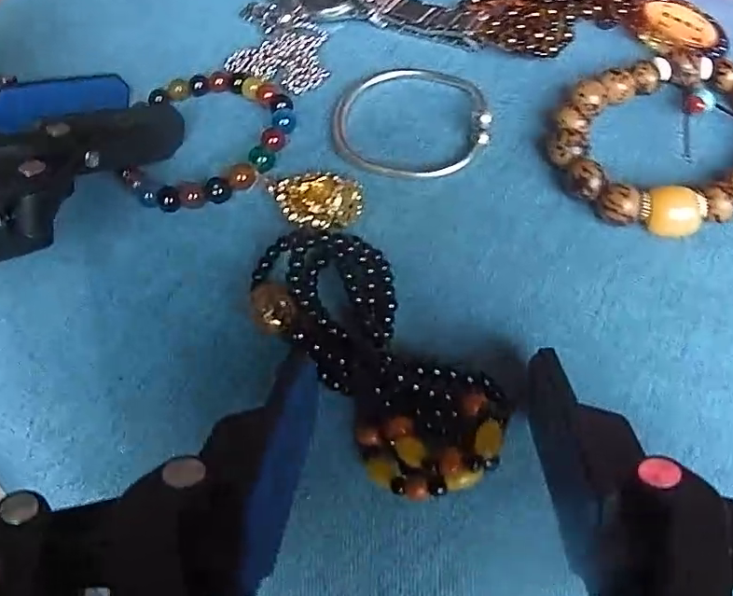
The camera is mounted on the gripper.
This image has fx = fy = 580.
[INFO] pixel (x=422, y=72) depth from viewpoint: 176 millimetres
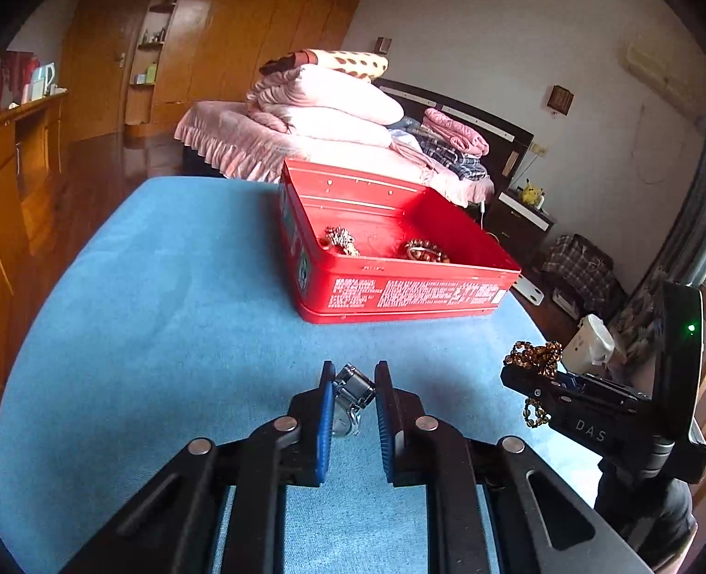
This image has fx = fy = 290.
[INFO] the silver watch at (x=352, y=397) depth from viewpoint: 115 millimetres
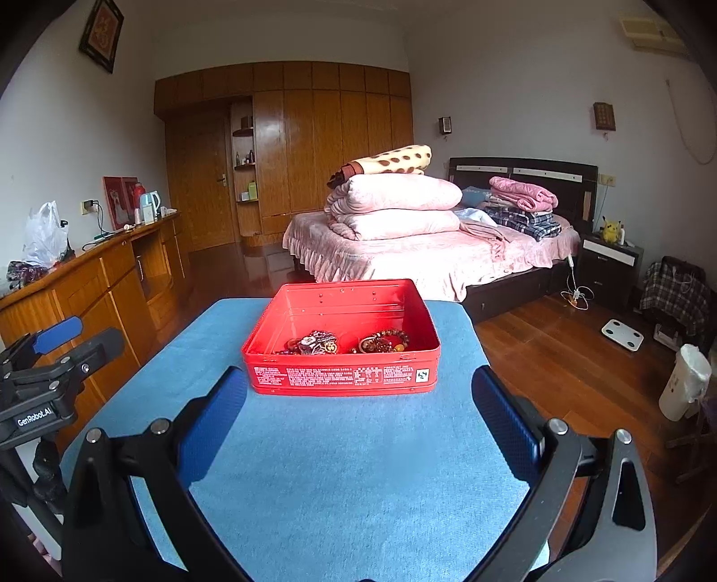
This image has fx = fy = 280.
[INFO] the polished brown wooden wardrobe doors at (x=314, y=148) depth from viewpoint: 3204 millimetres
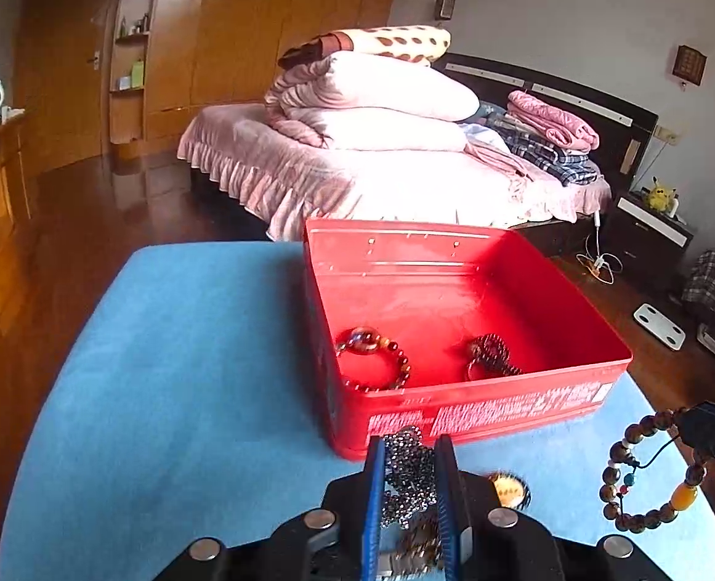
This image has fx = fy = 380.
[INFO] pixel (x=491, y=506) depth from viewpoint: 74 millimetres
